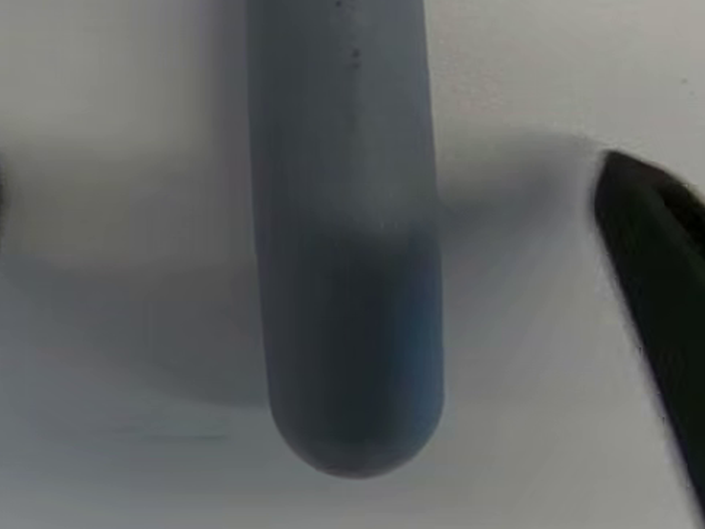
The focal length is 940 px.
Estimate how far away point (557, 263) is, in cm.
13.8
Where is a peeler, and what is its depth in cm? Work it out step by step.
Pixel: (342, 132)
Opposite edges: (247, 89), (427, 76)
Size in pixels = √((427 - 247)² + (89 - 76)²) = 180 px
Actual size ≈ 2.1 cm
Depth = focal length · actual size / size in pixels = 940 · 2.1 / 180 = 11.0 cm
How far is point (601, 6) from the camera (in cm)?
12.3
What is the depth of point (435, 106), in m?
0.127
